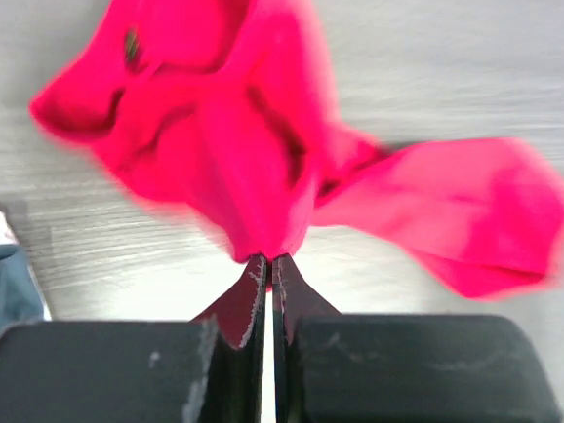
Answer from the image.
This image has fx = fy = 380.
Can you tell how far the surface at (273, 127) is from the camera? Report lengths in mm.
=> around 294 mm
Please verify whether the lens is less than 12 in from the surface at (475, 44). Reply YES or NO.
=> NO
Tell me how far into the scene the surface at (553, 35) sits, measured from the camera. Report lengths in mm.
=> around 455 mm
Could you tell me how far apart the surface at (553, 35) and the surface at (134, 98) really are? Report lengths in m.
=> around 0.489 m
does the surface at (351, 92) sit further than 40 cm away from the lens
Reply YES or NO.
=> NO
